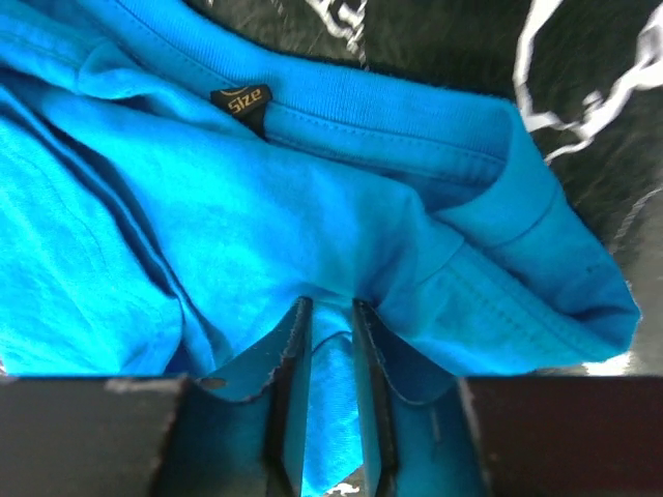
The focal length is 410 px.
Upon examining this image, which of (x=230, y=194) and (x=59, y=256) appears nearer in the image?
(x=230, y=194)

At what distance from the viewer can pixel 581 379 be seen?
3.4 centimetres

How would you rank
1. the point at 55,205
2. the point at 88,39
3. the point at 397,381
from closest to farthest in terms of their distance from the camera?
1. the point at 397,381
2. the point at 88,39
3. the point at 55,205

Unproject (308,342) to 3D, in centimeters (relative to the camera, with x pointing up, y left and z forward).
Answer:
(-2.5, 0.8, 11.5)

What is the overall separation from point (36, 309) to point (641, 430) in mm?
210

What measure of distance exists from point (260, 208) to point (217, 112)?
1.15 inches

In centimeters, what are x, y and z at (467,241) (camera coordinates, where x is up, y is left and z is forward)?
(0.3, -3.6, 11.1)

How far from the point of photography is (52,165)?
0.413 ft

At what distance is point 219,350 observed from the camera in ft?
0.525

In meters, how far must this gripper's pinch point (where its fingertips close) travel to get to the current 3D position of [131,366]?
0.094

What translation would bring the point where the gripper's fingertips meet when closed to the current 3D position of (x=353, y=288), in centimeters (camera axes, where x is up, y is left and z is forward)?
(0.8, -0.7, -2.1)

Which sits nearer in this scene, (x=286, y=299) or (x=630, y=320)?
(x=630, y=320)

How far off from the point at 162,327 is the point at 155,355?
14 mm

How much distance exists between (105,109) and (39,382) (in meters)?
0.105

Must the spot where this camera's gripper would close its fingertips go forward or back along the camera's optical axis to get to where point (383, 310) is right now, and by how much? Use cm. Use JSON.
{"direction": "back", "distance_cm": 2.6}

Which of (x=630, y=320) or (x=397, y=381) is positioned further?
(x=630, y=320)

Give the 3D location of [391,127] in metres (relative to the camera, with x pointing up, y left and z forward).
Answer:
(0.033, -0.015, 0.107)

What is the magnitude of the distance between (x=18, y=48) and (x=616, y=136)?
0.519 ft

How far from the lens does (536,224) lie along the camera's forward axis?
0.105 meters

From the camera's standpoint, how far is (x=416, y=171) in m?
0.111

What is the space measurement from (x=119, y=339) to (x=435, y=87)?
15.2 centimetres

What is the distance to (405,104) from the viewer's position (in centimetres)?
10.4

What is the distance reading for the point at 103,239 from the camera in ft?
0.453

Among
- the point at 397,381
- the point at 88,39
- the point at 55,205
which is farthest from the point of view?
the point at 55,205

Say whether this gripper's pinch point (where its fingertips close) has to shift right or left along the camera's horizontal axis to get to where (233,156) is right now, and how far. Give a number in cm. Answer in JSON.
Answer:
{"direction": "left", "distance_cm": 2.7}

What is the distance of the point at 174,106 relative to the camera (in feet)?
0.371

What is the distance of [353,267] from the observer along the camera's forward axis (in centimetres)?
12.4
